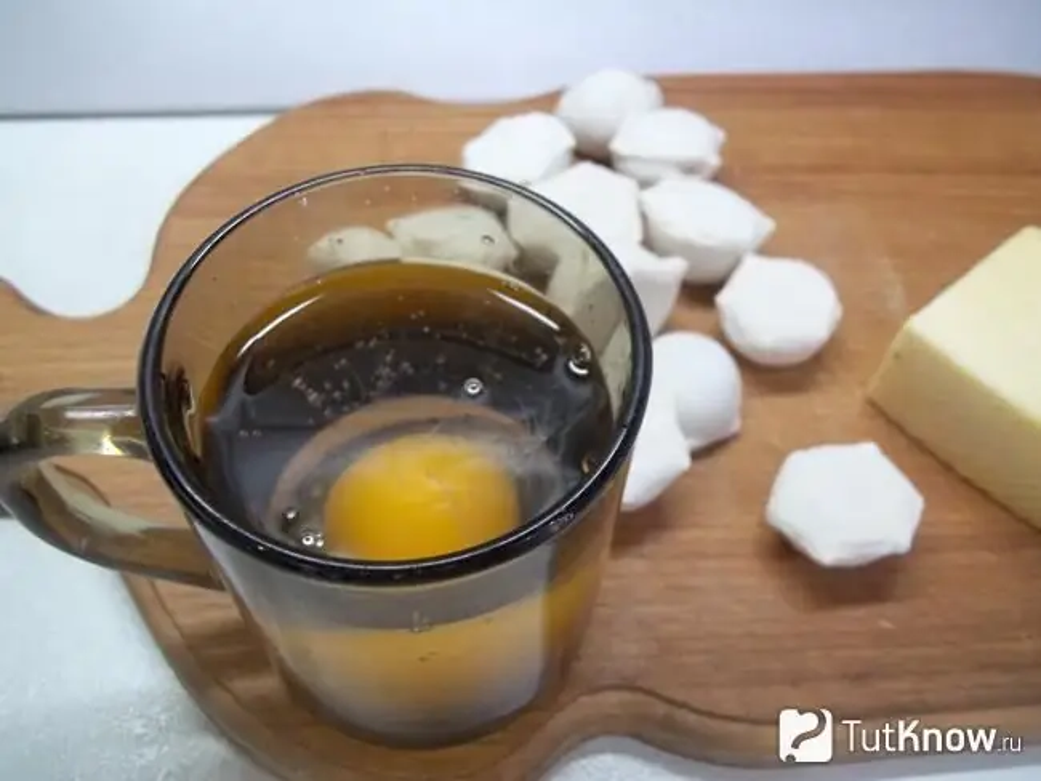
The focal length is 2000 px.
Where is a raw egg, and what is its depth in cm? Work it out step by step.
Position in the image: (420, 500)
Endpoints: (324, 517), (513, 484)
Size in the image = sqrt((513 - 324)**2 + (517 - 484)**2) = 192 px
Actual size ~ 3.3 cm
Distance = focal length * actual size / size in the image = 2000 * 3.3 / 192 = 34.4 cm
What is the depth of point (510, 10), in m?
0.498
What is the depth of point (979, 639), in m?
0.376
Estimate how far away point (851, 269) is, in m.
0.430
